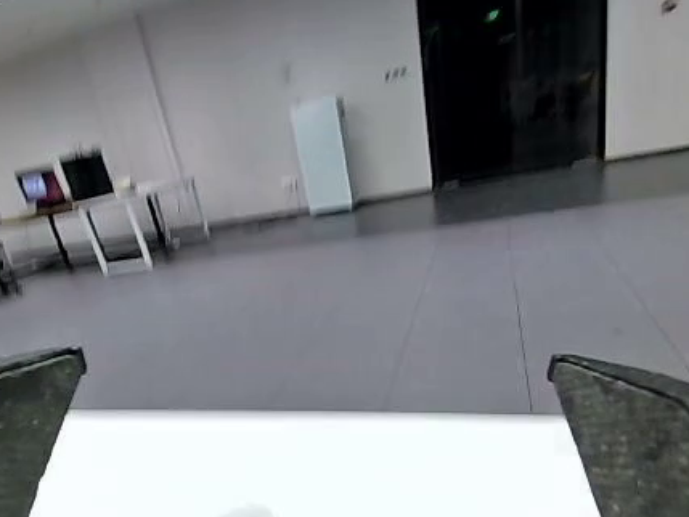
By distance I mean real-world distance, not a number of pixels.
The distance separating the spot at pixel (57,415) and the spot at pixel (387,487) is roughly twenty-eight centimetres.
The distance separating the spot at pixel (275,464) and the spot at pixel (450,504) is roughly fourteen centimetres.
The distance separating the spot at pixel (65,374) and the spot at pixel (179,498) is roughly thirty-one centimetres.
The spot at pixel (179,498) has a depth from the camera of thirty-four centimetres.
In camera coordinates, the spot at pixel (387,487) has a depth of thirty-two centimetres.
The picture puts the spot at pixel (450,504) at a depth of thirty centimetres.
